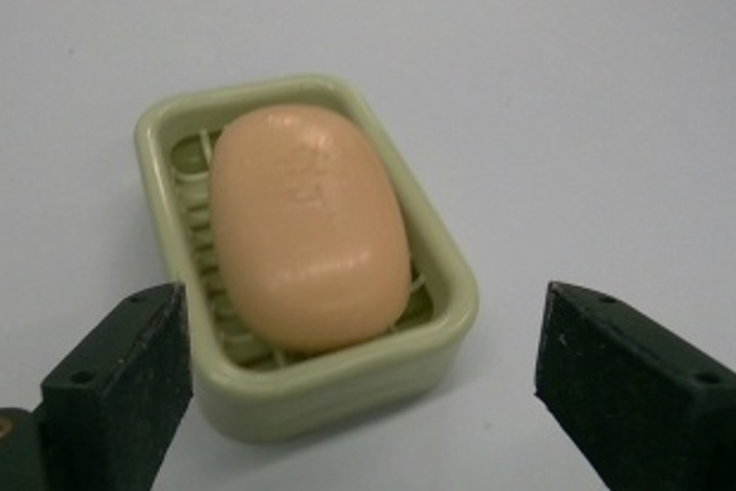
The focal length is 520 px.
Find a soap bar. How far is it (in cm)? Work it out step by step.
Position in the image: (308, 222)
Endpoints: (214, 245), (399, 208)
Apparent size = √((399 - 214)² + (245 - 208)²) = 189 px
Physical size ≈ 5.5 cm
Distance from the camera = focal length × physical size / apparent size = 520 × 5.5 / 189 = 15.1 cm
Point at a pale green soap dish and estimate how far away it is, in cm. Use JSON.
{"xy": [272, 394], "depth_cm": 12.8}
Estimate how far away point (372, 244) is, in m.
0.141
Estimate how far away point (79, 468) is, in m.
0.068
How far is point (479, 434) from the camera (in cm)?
15.6
